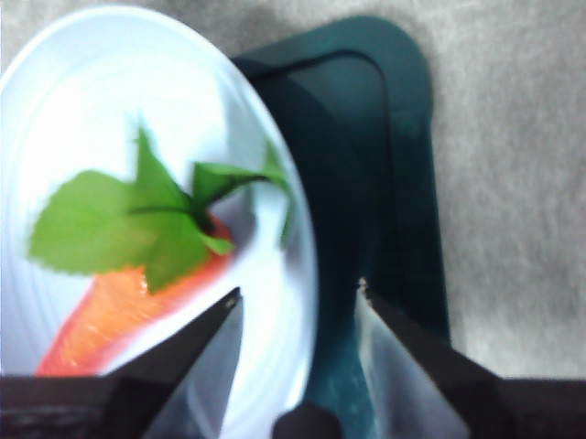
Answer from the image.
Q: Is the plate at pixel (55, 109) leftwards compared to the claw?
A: Yep
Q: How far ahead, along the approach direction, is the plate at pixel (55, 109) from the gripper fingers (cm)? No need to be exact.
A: Looks like 9 cm.
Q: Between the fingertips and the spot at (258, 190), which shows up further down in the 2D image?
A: In the 2D image, the fingertips appear further down.
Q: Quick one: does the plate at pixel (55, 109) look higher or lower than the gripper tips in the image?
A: In the image, the plate at pixel (55, 109) appears higher than the gripper tips.
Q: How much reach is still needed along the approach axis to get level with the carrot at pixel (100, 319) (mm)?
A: 29 mm more.
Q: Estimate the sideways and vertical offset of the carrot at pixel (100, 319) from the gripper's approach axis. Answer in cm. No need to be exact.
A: It's 8 cm left and 2 cm down in the gripper's frame.
